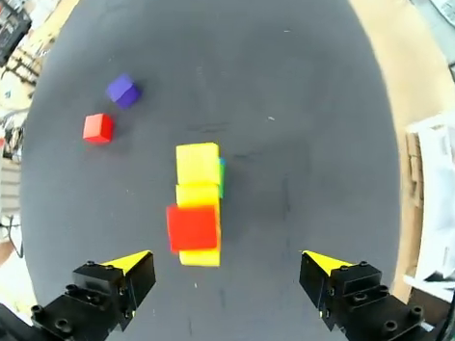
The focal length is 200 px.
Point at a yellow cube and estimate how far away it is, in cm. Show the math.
Location: (197, 158)
Edges: (176, 163), (219, 163)
Apparent size = 219 - 176 = 43 px
Physical size ≈ 3.2 cm
Depth = focal length × physical size / apparent size = 200 × 3.2 / 43 = 14.9 cm
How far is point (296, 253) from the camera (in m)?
0.240
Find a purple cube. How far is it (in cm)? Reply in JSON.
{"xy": [122, 91], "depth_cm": 20.9}
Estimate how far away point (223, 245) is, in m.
0.236
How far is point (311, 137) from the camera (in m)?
0.249
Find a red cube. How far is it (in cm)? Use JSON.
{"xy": [193, 225], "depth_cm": 14.0}
